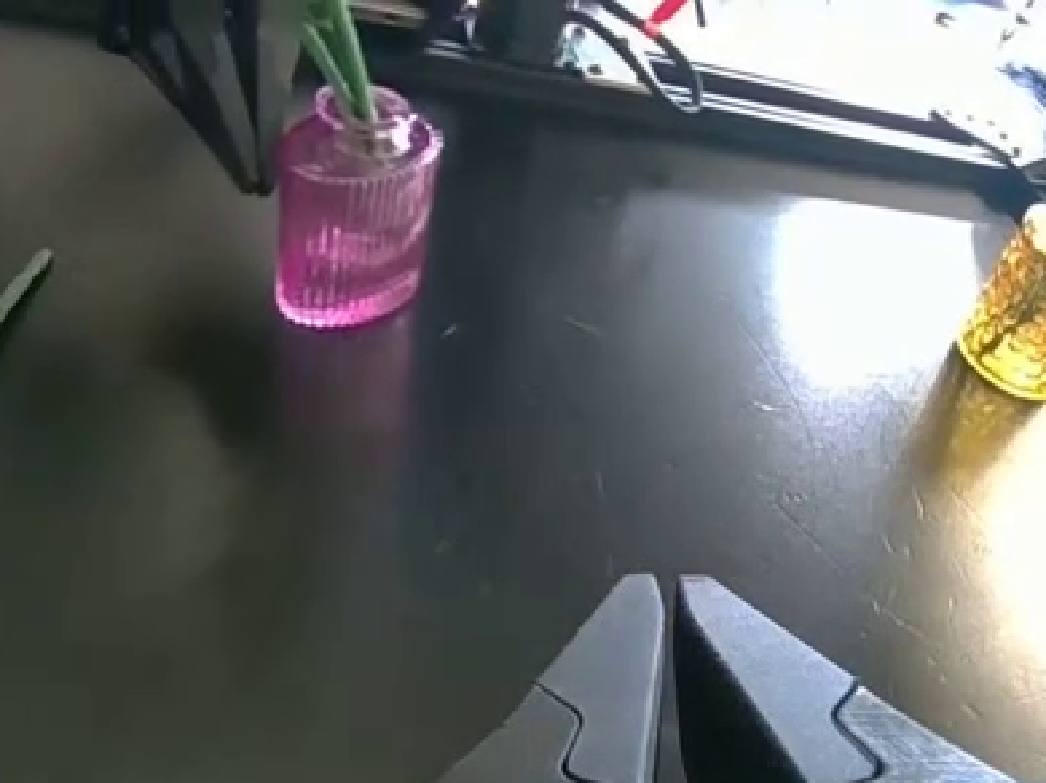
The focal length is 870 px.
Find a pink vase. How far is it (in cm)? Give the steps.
Location: (352, 205)
Edge pixels: (278, 206), (431, 209)
Size in the image = sqrt((431 - 278)**2 + (209 - 206)**2) = 153 px
Real size ~ 5.6 cm
Depth = focal length * real size / size in the image = 870 * 5.6 / 153 = 31.8 cm
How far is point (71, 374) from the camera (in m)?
0.296
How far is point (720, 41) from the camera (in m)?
0.627
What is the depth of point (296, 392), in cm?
31.8
